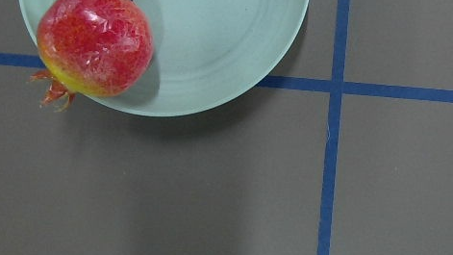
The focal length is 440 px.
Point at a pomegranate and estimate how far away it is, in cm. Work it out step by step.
Pixel: (94, 39)
Opposite edges: (39, 55), (148, 26)
Size in the image = √((148 - 39)² + (55 - 26)²) = 113 px
Real size ≈ 7.5 cm
Distance = focal length × real size / size in the image = 440 × 7.5 / 113 = 29.2 cm
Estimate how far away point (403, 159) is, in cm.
37.3
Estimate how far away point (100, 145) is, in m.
0.370
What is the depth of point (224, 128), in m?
0.372
